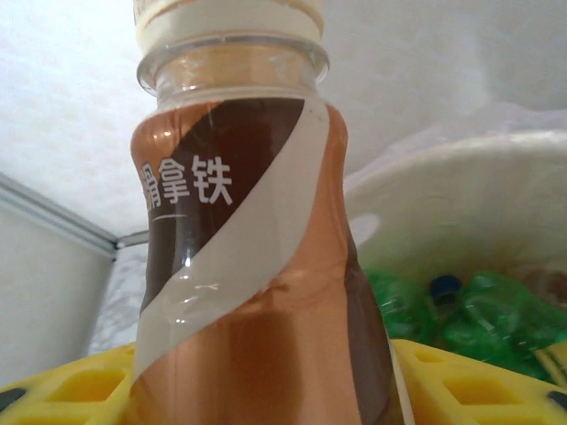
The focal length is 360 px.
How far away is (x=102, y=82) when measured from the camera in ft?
1.484

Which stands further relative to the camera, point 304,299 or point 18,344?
point 18,344

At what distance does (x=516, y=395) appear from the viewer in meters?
0.062

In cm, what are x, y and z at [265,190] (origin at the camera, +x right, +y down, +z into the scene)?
(-0.3, -0.4, 6.4)

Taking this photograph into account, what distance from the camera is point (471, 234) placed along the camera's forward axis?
0.877ft

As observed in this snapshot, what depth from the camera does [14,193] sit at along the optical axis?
2.220 feet

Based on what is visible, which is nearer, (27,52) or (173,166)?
(173,166)

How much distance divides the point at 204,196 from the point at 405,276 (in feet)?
0.878

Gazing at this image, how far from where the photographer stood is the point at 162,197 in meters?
0.064

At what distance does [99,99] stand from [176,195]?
1.618 ft

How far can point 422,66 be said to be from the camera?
0.410 metres

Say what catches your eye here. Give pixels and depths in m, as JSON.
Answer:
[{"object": "bin", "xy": [452, 185], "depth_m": 0.226}, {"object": "copper-orange labelled bottle", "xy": [240, 266], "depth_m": 0.061}]

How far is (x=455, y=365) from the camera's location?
73 mm

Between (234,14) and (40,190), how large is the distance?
772mm

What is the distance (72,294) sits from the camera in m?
0.761

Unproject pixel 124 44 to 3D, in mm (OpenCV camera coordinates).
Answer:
(-178, -188, 403)

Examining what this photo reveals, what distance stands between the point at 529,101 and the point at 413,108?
0.141 metres

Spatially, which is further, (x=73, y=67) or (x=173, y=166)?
(x=73, y=67)
